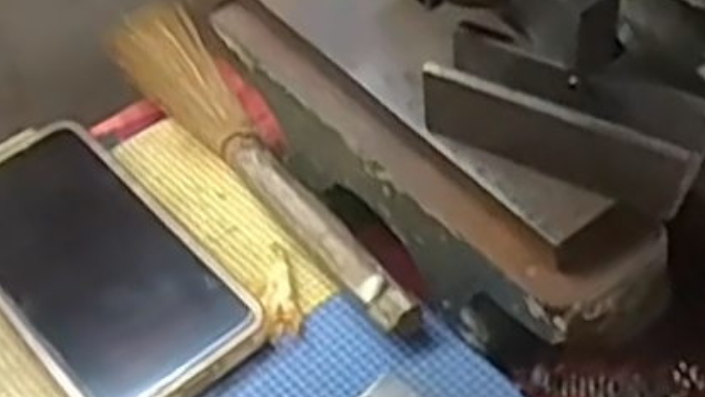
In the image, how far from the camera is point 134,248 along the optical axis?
1.433ft

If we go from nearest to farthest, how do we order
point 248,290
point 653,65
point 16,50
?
point 653,65 → point 248,290 → point 16,50

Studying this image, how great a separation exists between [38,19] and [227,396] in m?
0.32

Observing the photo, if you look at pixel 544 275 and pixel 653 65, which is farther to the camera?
pixel 653 65

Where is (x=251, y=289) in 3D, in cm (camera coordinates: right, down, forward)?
(-4.0, 3.6, 42.3)

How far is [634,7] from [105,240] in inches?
9.15

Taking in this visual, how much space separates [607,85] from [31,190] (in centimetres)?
24.9

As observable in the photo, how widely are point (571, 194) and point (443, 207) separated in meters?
0.05

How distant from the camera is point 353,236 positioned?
425mm

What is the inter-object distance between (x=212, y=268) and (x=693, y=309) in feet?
0.61

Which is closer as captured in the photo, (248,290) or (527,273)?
(527,273)

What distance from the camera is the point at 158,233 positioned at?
0.44 metres

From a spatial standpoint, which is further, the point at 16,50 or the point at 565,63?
the point at 16,50

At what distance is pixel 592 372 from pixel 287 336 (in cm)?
11.9

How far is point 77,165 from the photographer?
0.47 metres

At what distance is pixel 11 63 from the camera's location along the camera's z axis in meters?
0.65

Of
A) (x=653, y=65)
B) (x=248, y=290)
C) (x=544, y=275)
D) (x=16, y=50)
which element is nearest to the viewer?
(x=544, y=275)

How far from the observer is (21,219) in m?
0.45

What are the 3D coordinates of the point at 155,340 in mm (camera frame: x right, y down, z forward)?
(-75, 54, 407)

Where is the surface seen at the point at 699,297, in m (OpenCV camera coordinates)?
(0.130, 0.037, 0.396)

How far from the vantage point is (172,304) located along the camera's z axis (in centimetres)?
41.8

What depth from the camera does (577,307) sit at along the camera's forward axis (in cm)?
33.7

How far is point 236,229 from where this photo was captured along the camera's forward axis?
0.46 meters
